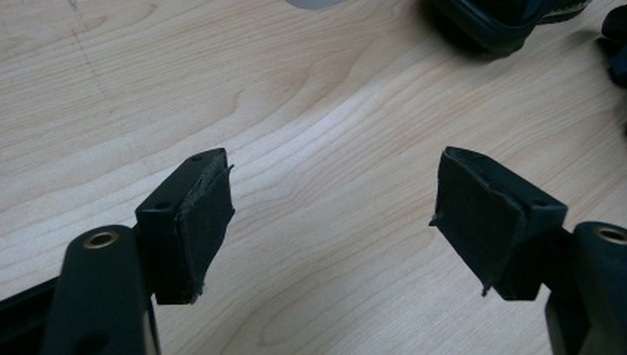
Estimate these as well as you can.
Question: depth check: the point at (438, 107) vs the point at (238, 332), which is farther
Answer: the point at (438, 107)

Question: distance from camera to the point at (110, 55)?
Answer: 0.197 metres

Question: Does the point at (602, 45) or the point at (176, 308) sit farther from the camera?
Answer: the point at (602, 45)

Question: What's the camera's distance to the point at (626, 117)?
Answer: 0.239 metres

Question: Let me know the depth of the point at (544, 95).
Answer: 0.237 metres

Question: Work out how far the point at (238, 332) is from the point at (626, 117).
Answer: 0.306 metres

